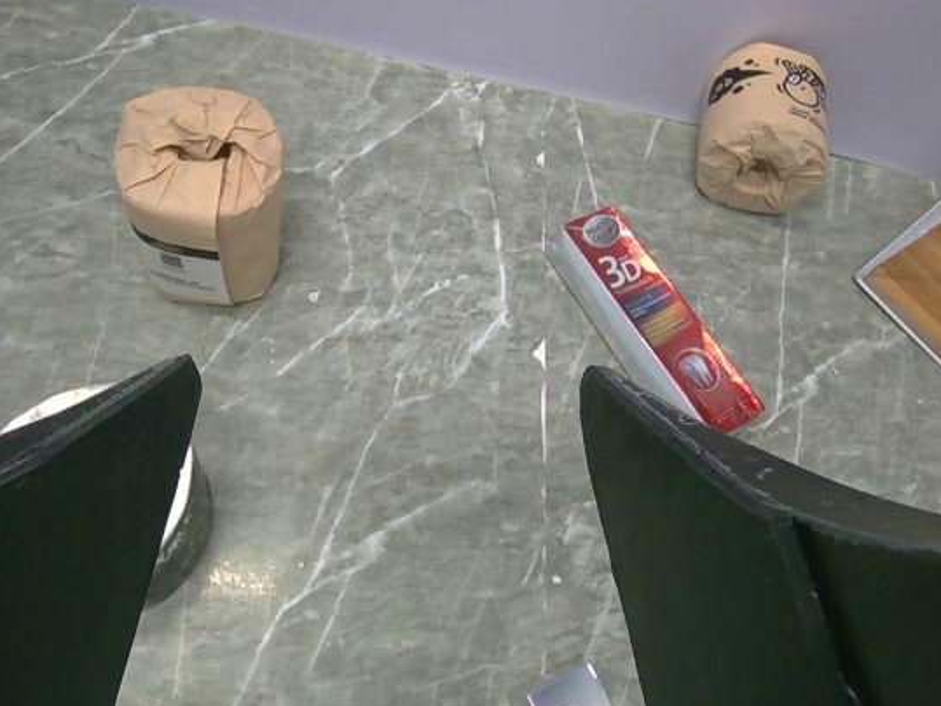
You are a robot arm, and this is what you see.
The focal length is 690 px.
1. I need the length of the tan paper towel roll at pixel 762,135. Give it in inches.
5.8 inches
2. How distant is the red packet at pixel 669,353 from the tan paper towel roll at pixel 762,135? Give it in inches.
8.3 inches
